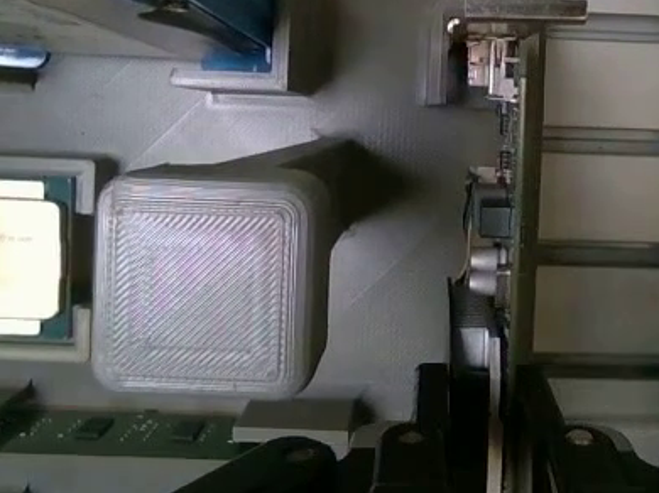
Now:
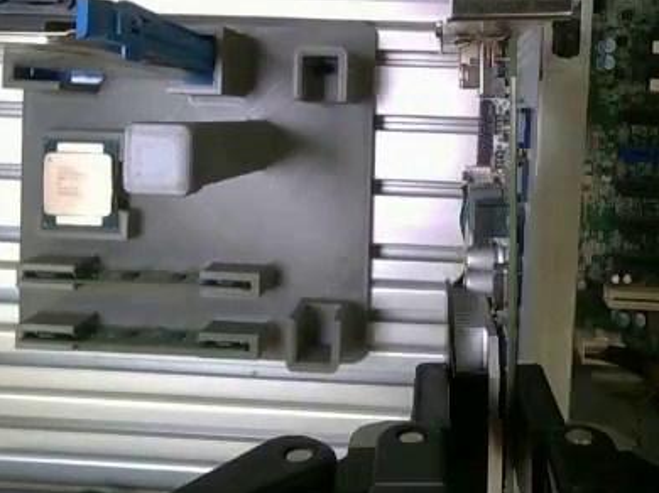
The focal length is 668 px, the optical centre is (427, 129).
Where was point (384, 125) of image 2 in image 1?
[557, 149]
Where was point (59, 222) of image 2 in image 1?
out of view
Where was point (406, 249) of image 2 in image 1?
[592, 365]
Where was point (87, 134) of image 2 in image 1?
[13, 162]
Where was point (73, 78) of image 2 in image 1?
out of view
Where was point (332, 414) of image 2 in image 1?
out of view
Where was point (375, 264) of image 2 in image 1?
hidden
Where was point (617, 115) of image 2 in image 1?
out of view
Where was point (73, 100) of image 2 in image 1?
out of view
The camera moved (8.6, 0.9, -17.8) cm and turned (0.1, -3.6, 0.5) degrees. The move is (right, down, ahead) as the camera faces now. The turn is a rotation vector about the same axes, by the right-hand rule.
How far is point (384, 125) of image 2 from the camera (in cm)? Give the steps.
Match in image 1: (557, 149)
Lens distortion: small
Corrected for the turn = (557, 149) rotated by (-0.1, 3.6, -0.5) degrees = (601, 149)
Disparity in x = 601 - 384 = 217 px
Pixels from centre = 601 - 427 = 174 px
Depth = (focal length * move right - pixels from centre * move ahead) / disparity = (668 * 8.6 - 174 * (-17.8)) / 217 = (5744.8 - (-3097.2)) / 217 = 8842 / 217 = 40.7 cm
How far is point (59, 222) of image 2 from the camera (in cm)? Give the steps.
Match in image 1: out of view, so can't triangulate
Depth: about 39.4 cm
